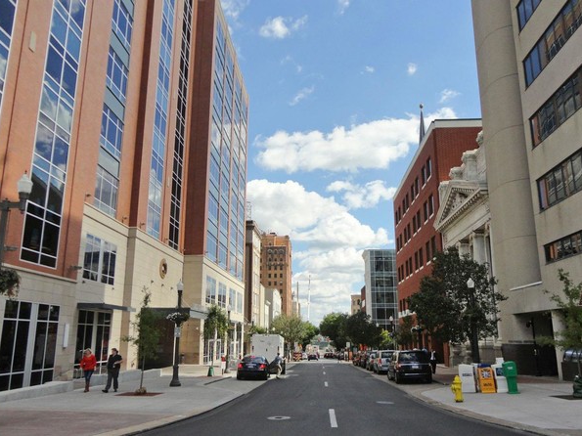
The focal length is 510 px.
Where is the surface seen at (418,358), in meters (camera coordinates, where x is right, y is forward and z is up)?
(6.89, 27.43, -7.60)

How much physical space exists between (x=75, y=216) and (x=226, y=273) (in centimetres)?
3171

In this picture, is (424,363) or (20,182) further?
(424,363)

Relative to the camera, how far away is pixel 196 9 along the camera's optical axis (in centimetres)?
5035

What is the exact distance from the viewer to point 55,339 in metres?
22.4

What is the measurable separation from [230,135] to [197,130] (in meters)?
12.9

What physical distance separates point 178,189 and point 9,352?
26.4 metres

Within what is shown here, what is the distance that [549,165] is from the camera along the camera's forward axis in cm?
2569

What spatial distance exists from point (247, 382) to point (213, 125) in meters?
29.3

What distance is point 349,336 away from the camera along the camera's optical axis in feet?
232

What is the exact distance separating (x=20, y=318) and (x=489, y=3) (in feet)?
105

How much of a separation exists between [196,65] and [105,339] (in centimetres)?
3089

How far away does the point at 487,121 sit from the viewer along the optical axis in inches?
1268

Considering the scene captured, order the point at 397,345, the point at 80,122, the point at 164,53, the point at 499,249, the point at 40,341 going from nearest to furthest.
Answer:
the point at 40,341
the point at 80,122
the point at 499,249
the point at 164,53
the point at 397,345

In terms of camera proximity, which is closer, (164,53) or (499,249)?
(499,249)

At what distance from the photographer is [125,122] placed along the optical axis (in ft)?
108

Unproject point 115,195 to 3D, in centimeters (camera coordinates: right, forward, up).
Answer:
(-1094, 3165, 144)

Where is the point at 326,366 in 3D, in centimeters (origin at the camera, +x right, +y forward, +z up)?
(412, 5915, -1731)

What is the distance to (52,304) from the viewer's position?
22.2m

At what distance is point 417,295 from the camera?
1117 inches

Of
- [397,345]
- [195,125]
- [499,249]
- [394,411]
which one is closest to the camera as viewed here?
[394,411]

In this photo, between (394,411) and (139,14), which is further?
(139,14)

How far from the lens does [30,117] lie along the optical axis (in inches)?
834
